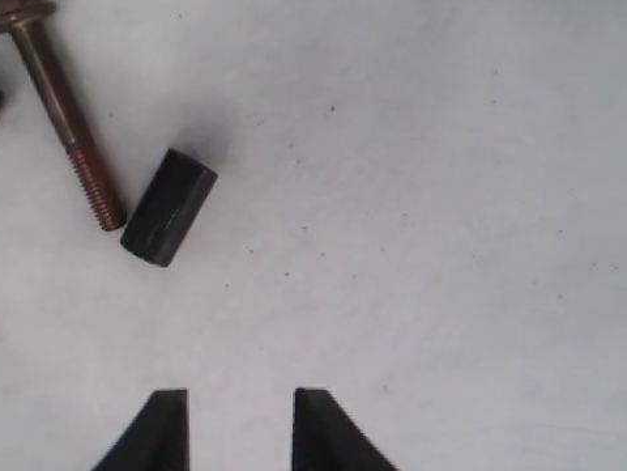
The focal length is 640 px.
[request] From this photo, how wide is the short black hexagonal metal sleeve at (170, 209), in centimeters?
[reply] About 1.7 centimeters
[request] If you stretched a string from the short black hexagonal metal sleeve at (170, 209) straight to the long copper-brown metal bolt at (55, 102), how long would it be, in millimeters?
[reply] About 46 millimeters
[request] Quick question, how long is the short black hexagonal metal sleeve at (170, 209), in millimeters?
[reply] About 35 millimeters
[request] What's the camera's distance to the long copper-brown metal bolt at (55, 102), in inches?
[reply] About 7.5 inches
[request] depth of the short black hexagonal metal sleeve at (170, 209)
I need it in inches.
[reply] About 7.8 inches
